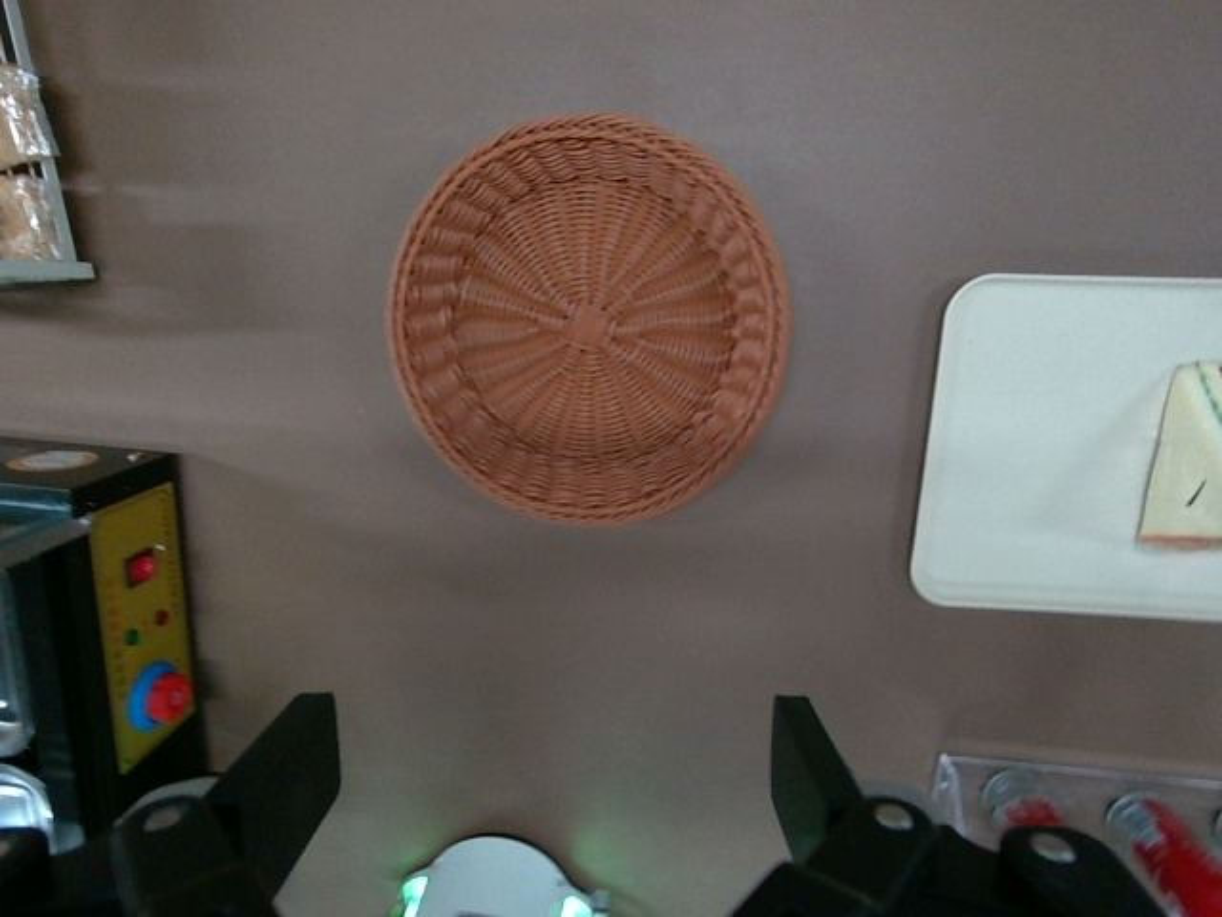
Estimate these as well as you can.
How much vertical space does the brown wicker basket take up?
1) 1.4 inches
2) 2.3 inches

2

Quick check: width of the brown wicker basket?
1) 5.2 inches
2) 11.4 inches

2

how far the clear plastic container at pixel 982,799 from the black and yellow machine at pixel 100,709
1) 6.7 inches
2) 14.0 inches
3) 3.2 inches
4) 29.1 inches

4

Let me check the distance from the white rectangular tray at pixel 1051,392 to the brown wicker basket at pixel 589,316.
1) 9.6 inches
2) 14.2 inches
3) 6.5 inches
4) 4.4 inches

2

